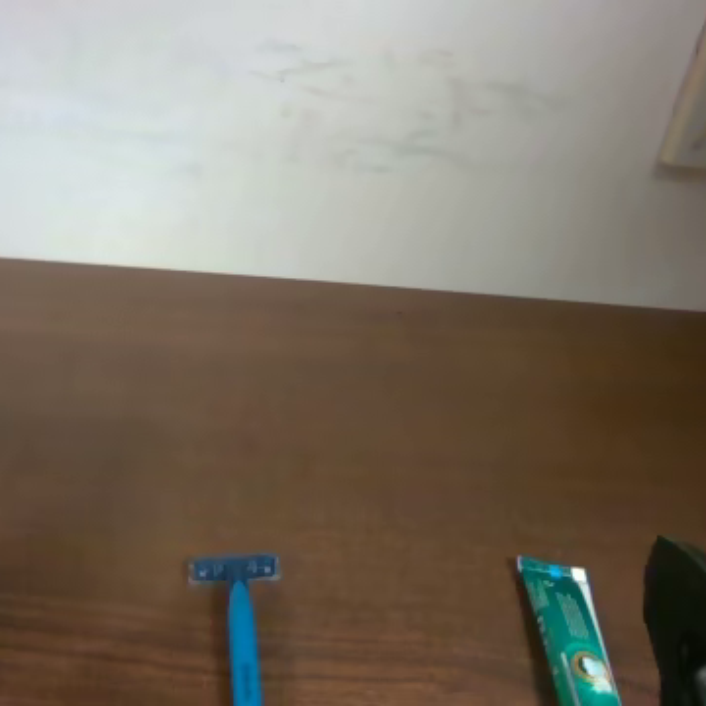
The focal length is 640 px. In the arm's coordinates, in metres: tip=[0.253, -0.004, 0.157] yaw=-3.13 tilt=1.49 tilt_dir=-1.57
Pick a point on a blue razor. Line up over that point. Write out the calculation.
Blue razor: at (238, 569)
Spot straight below the gripper: below the picture
Error right in the picture ≈ -0.013 m
Error up in the picture ≈ 0.147 m
Picture right, in the arm's axes = (cos(yaw), sin(yaw)) = (cos(-3.13), sin(-3.13)) = (-1.000, -0.012)
Picture up, in the arm's axes = (-sin(yaw), cos(yaw)) = (0.012, -1.000)
Move = error right × picture right + error up × picture up = -0.013 × (-1.000, -0.012) + 0.147 × (0.012, -1.000) = (0.015, -0.147) m
Target = tip + move = (0.253, -0.004) + (0.015, -0.147) = (0.268, -0.151) m
Length of the move = √(0.015² + (-0.147)²) = 0.148 m
Lined up before the move (within 0.02 m)? 0.148 ≥ 0.02, so no
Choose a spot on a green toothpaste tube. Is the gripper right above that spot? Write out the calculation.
Green toothpaste tube: at (559, 595)
Spot straight below the gripper: below the picture
Error right in the picture ≈ 0.140 m
Error up in the picture ≈ 0.141 m
Picture right, in the arm's axes = (cos(yaw), sin(yaw)) = (cos(-3.13), sin(-3.13)) = (-1.000, -0.012)
Picture up, in the arm's axes = (-sin(yaw), cos(yaw)) = (0.012, -1.000)
Move = error right × picture right + error up × picture up = 0.140 × (-1.000, -0.012) + 0.141 × (0.012, -1.000) = (-0.138, -0.143) m
Target = tip + move = (0.253, -0.004) + (-0.138, -0.143) = (0.115, -0.147) m
Length of the move = √((-0.138)² + (-0.143)²) = 0.199 m
Lined up (within 0.02 m)? 0.199 ≥ 0.02, so no
